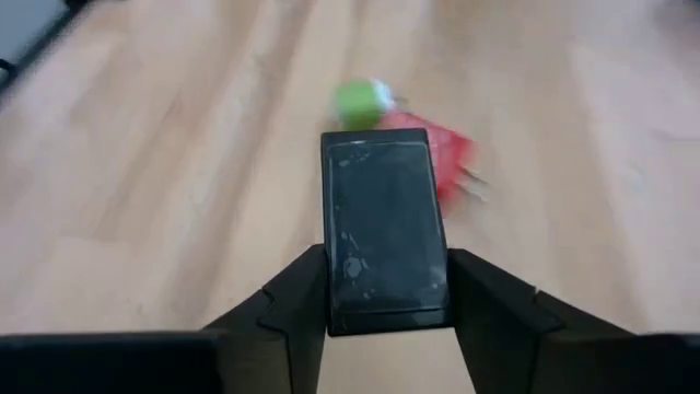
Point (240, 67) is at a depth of 271 millimeters.
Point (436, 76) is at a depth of 279 millimeters.
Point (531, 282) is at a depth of 196 millimeters.
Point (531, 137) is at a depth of 251 millimeters.
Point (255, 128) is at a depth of 241 millimeters.
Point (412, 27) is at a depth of 309 millimeters.
